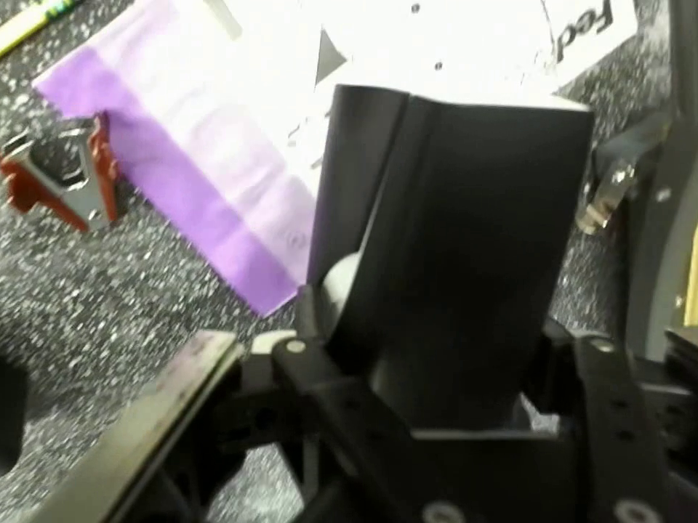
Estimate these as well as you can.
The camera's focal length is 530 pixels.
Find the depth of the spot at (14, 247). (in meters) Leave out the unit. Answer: 0.247
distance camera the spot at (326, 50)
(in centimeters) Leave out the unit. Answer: 24.9
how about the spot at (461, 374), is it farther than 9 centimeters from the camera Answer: yes
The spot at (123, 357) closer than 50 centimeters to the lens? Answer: yes
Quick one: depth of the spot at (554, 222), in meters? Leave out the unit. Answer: 0.125
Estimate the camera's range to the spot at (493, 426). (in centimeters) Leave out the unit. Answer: 14.0
